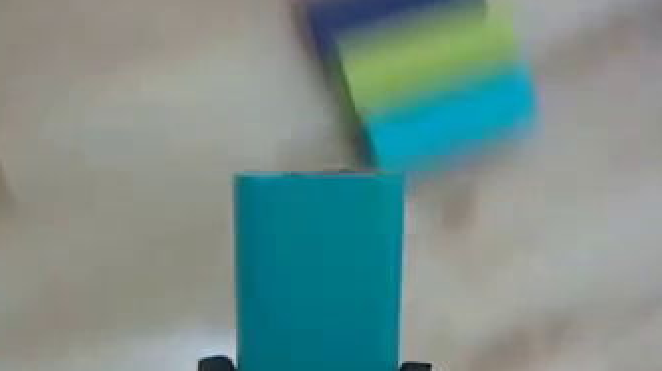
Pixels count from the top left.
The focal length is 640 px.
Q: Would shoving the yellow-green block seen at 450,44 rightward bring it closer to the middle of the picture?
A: No
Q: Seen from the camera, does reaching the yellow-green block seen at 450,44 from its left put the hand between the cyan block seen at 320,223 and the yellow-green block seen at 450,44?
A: Yes
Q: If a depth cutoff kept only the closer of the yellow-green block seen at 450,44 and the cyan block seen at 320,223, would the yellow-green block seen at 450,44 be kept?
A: No
